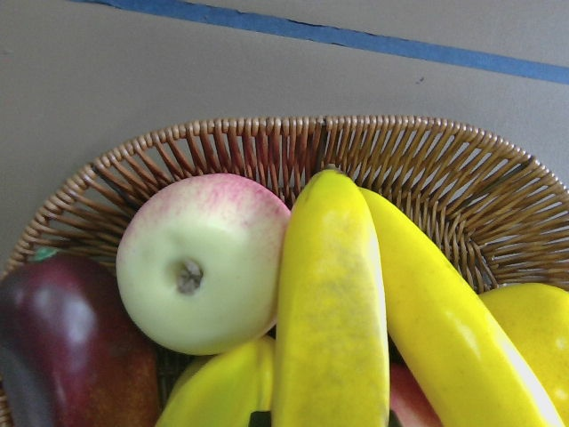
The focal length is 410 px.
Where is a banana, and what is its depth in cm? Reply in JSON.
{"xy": [476, 382], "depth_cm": 14.3}
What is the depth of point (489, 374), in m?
0.143
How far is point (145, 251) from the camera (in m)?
0.160
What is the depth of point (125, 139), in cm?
22.8
